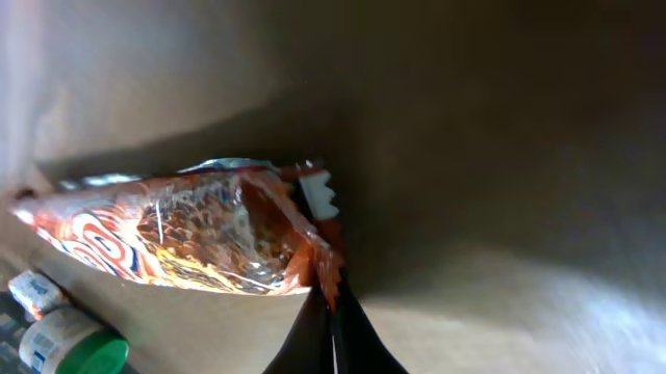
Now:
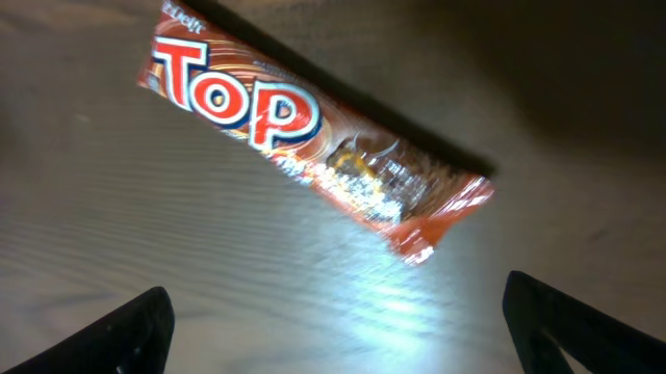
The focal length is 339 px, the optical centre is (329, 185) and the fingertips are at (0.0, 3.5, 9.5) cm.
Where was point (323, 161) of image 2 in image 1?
[162, 270]
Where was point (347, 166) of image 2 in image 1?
[175, 265]
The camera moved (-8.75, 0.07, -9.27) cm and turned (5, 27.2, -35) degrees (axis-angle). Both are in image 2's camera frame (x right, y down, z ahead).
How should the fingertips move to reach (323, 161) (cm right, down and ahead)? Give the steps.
Same point in image 1: (162, 270)
Lens distortion: small
Without the rotation = (162, 270) rotated by (-5, -27.2, 35) degrees = (-171, 113)
Shift in x = -171 − 323 = -494 px
Pixels from centre = -171 − 329 = -500 px
Depth = (focal length × move right − pixels from centre × move ahead) / shift = (339 × (-8.75) − (-500) × (-9.27)) / (-494) = (-2966.25 − 4635) / (-494) = -7601.25 / (-494) = 15.4 cm
Right of the camera = (x − centre x) × depth / focal length = (323 − 329) × 15.4 / 339 = -0.3 cm
Down from the camera = (y − centre y) × depth / focal length = (161 − 185) × 15.4 / 339 = -1.1 cm
From the fingertips = (right, down, depth) − fingertips = (-0.3, -1.1, 15.4) − (0.0, 3.5, 9.5) = (-0.3, -4.6, 5.9) cm
Is that point where the fingertips would close? no
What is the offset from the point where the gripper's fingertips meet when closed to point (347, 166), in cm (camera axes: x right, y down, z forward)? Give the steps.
Same point in image 1: (175, 265)
Lens distortion: small
Without the rotation = (175, 265) rotated by (-5, -27.2, 35) degrees = (-139, 120)
Shift in x = -139 − 347 = -486 px
Pixels from centre = -139 − 329 = -468 px
Depth = (focal length × move right − pixels from centre × move ahead) / shift = (339 × (-8.75) − (-468) × (-9.27)) / (-486) = (-2966.25 − 4338.36) / (-486) = -7304.61 / (-486) = 15.0 cm
Right of the camera = (x − centre x) × depth / focal length = (347 − 329) × 15.0 / 339 = 0.8 cm
Down from the camera = (y − centre y) × depth / focal length = (166 − 185) × 15.0 / 339 = -0.8 cm
From the fingertips = (right, down, depth) − fingertips = (0.8, -0.8, 15.0) − (0.0, 3.5, 9.5) = (0.8, -4.3, 5.5) cm
Is that point where the fingertips would close? no
